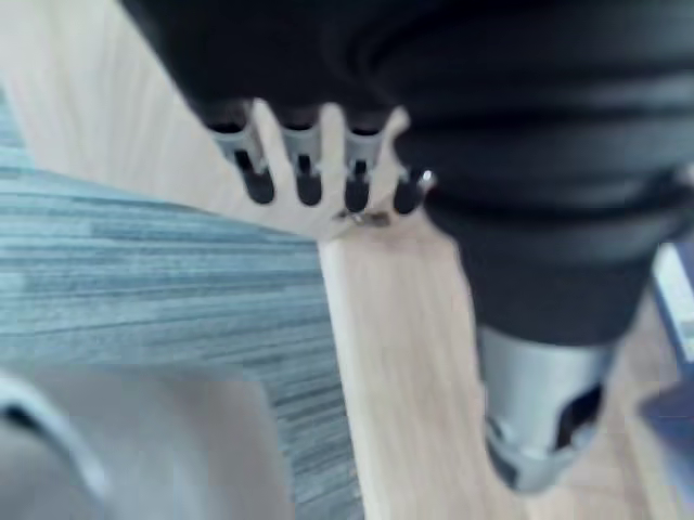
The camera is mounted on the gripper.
How much distance separates the camera from the carpet at [131, 282]?
Looking through the camera, the carpet at [131, 282] is about 46.7cm away.

depth from camera for the spot at [37, 134]
Looking through the camera, the spot at [37, 134] is about 33.6cm away.

Need the farther of the spot at [249, 314] and the spot at [621, 333] from the camera.
Of the spot at [249, 314] and the spot at [621, 333], the one with the larger depth is the spot at [249, 314].

What's the distance to the spot at [386, 222] from the camera position?
Along the camera's viewing axis, the spot at [386, 222] is 55.2cm out.

Verify: the spot at [312, 356] has smaller depth from the camera than the spot at [65, 122]. Write 1 for yes and 0 for no.
0

Could you estimate how far the spot at [16, 209] is from the camera?
Seen from the camera, the spot at [16, 209] lies at a depth of 42.0cm.

What is the distance between the carpet at [131, 282] and the spot at [312, 356], measured point to point?
The carpet at [131, 282] and the spot at [312, 356] are 30.2cm apart.

Quick check: how far is the spot at [386, 222] from the spot at [37, 134]?
The direct distance between the spot at [386, 222] and the spot at [37, 134] works out to 44.0cm.

